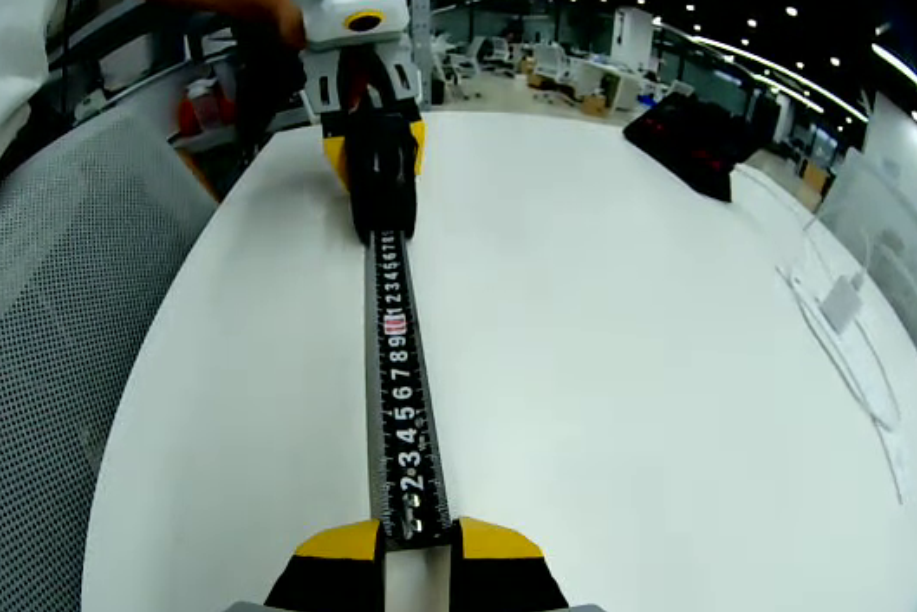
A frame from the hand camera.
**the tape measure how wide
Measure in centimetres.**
2.5 centimetres

